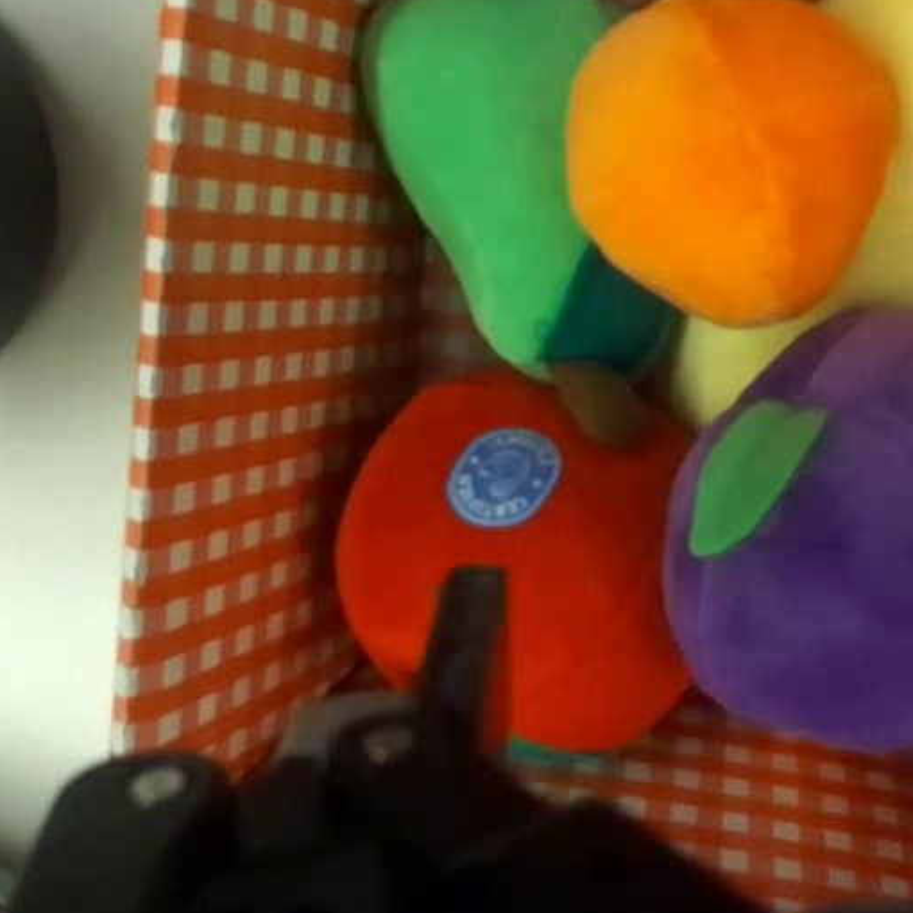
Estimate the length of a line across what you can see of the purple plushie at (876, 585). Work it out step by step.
True size ≈ 7.0 cm
Edge pixels: (876, 310), (876, 750)
Apparent size = 750 - 310 = 440 px
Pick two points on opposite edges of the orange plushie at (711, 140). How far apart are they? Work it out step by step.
True size ≈ 5.3 cm
Edge pixels: (577, 76), (871, 216)
Apparent size = √((871 - 577)² + (216 - 76)²) = 326 px
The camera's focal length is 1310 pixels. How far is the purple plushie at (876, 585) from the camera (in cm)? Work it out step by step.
Depth = focal length · true size / apparent size = 1310 · 7.0 / 440 = 20.8 cm
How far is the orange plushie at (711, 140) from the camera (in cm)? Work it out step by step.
Depth = focal length · true size / apparent size = 1310 · 5.3 / 326 = 21.3 cm
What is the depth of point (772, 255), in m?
0.207
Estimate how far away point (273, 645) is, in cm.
27.3
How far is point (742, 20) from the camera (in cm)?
20.5
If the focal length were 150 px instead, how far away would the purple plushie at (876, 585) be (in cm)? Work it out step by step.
Depth = focal length · true size / apparent size = 150 · 7.0 / 440 = 2.4 cm
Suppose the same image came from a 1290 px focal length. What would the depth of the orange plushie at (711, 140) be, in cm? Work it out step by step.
Depth = focal length · true size / apparent size = 1290 · 5.3 / 326 = 21.0 cm
